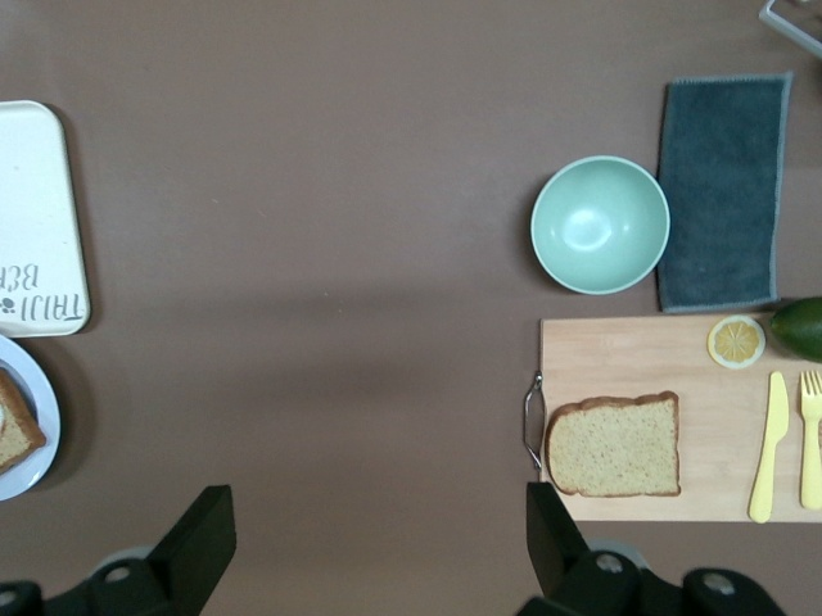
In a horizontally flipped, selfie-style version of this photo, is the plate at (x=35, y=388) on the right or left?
Right.
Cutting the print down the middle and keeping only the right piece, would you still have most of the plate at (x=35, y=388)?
No.
